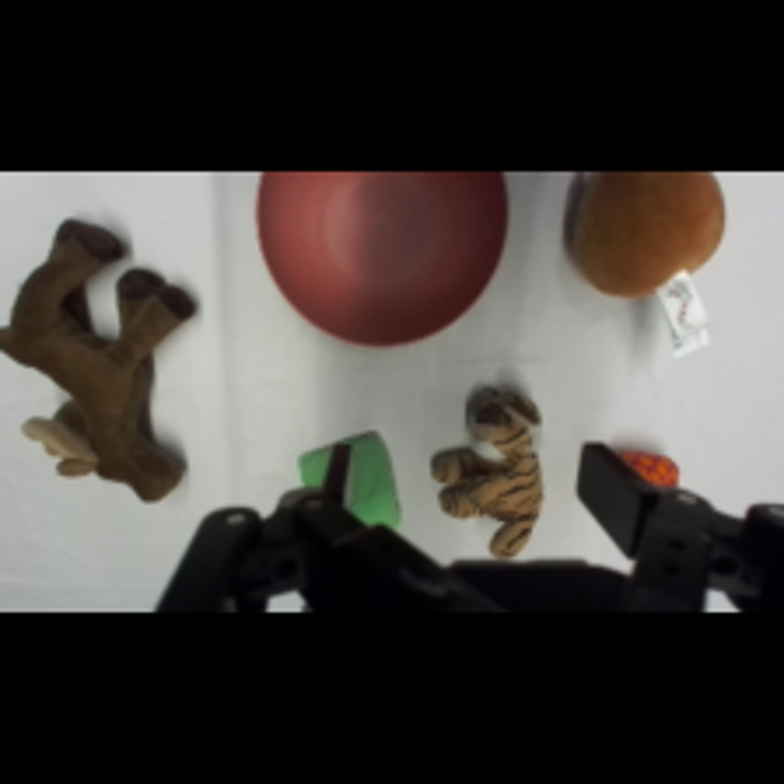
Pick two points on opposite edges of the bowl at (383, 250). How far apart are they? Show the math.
True size: about 16.7 cm
Edge pixels: (267, 259), (495, 259)
Size in pixels = 495 - 267 = 228 px
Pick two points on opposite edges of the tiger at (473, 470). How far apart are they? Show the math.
True size: about 9.7 cm
Edge pixels: (432, 470), (540, 470)
Size in pixels = 540 - 432 = 108 px
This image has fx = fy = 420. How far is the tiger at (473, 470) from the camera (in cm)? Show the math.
Depth = focal length * true size / size in pixels = 420 * 9.7 / 108 = 37.7 cm
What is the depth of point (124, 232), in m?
0.351
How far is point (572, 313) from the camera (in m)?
0.373
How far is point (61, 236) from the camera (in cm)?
32.8
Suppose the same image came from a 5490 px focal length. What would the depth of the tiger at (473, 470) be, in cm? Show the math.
Depth = focal length * true size / size in pixels = 5490 * 9.7 / 108 = 493.1 cm
